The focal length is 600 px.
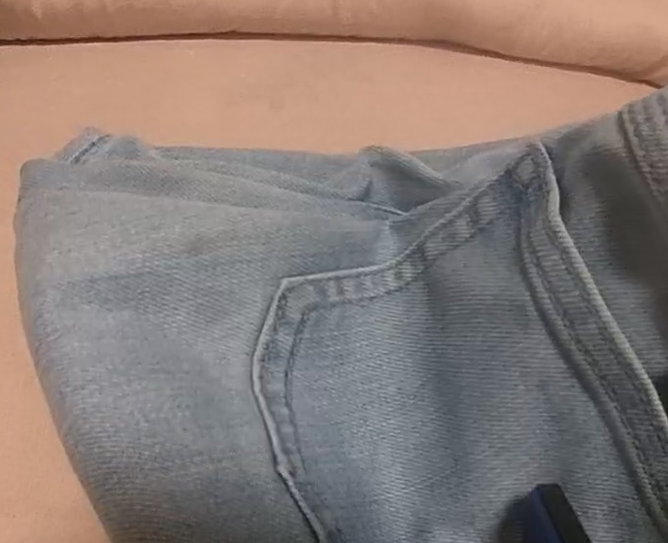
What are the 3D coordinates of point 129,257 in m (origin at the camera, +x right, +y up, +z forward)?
(-0.048, 0.004, 0.135)

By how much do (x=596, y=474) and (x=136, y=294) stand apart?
0.104 m

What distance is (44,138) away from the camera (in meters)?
0.287

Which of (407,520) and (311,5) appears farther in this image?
(311,5)

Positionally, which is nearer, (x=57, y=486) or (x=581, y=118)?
(x=57, y=486)

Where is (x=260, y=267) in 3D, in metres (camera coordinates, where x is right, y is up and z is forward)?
(-0.017, 0.001, 0.137)

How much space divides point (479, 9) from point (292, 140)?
180 mm

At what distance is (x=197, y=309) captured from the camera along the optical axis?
0.420 feet

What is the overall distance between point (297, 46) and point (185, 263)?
0.279 m

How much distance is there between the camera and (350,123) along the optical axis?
0.315m

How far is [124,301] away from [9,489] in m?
0.086

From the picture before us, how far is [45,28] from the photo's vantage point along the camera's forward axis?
0.349 metres

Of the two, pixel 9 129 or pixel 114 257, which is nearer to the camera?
pixel 114 257

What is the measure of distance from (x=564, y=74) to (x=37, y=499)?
1.348 feet

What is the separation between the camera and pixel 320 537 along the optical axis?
9.8cm

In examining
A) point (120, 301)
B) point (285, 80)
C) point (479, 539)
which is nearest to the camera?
point (479, 539)

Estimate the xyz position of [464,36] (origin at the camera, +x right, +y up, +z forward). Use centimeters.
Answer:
(8.6, 16.4, 38.7)

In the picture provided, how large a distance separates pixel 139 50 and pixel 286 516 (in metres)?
0.338

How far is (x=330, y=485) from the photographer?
105 millimetres

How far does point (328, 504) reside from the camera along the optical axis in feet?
0.336

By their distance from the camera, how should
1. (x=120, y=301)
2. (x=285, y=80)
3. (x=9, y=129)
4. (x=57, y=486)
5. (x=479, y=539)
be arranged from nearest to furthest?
1. (x=479, y=539)
2. (x=120, y=301)
3. (x=57, y=486)
4. (x=9, y=129)
5. (x=285, y=80)

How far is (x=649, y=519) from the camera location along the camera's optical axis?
9.8cm

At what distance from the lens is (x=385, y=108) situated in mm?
331
